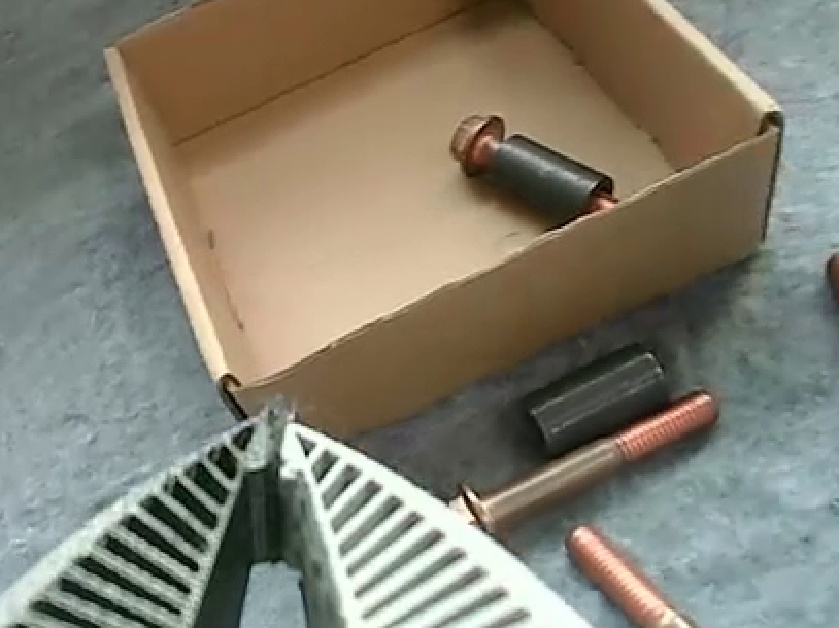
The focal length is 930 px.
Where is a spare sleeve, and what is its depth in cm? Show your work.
Pixel: (600, 394)
Opposite edges: (537, 429), (660, 367)
Size in pixels = √((660 − 537)² + (429 − 367)²) = 138 px
True size ≈ 3.4 cm
Depth = focal length × true size / size in pixels = 930 × 3.4 / 138 = 22.9 cm
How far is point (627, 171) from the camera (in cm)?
28.9
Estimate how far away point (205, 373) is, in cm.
29.3
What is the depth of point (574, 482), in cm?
23.1
